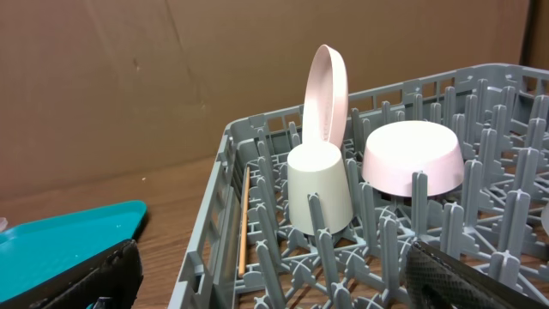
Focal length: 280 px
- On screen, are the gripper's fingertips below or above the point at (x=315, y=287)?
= Above
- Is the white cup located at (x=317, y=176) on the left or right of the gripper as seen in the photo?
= right
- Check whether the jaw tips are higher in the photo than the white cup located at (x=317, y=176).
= No
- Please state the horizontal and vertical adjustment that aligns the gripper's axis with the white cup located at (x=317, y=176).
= Right: 4.4 centimetres / down: 6.3 centimetres
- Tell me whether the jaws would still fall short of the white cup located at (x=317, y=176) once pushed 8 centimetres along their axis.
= Yes
